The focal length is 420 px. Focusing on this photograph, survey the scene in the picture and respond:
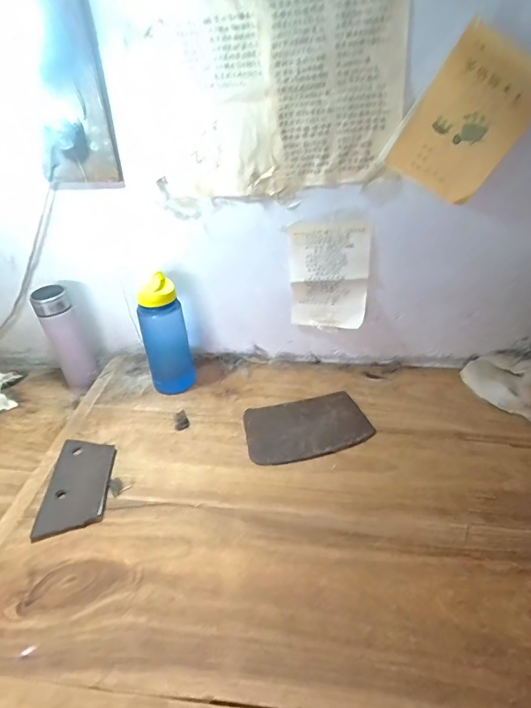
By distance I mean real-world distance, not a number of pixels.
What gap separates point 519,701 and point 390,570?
0.164 meters

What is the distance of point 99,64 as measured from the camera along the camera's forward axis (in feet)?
1.915

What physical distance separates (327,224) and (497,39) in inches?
11.92

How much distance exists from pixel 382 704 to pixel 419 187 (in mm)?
622

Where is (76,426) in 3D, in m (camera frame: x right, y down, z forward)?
(-0.339, 0.130, 0.760)

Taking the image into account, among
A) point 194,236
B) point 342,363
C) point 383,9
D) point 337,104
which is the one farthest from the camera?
point 342,363

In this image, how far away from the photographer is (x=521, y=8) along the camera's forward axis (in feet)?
1.865

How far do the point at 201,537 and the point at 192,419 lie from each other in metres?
0.229

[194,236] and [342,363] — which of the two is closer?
[194,236]

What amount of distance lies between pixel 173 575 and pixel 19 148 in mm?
708

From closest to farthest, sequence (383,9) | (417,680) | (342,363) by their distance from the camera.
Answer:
(417,680)
(383,9)
(342,363)

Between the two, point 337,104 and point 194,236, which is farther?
point 194,236

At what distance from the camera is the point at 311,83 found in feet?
1.840

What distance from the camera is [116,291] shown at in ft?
2.701

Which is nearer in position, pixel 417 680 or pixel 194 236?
pixel 417 680

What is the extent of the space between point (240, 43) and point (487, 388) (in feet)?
2.202

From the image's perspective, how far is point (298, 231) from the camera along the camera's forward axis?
70.5 cm

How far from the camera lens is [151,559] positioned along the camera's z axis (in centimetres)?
56.2

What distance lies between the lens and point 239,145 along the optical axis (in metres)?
0.621

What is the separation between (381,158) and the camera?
60.3 cm

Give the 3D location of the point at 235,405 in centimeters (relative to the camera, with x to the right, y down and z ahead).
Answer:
(-5.5, 9.2, 76.7)

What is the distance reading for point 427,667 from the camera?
447 mm

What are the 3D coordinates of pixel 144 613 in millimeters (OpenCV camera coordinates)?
(-144, 308, 504)
